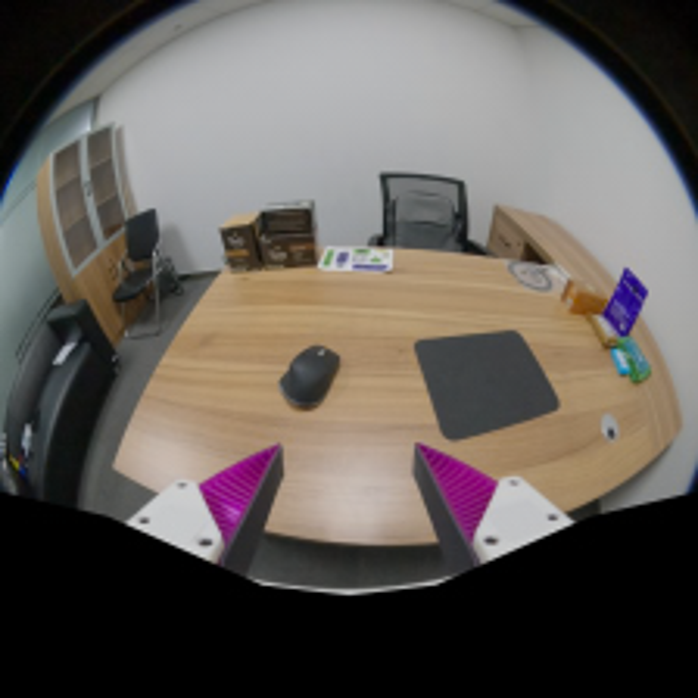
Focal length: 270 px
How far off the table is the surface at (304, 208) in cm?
~16.7 cm.
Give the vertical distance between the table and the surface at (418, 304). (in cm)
~0.0 cm.
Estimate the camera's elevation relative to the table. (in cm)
~36.2 cm.
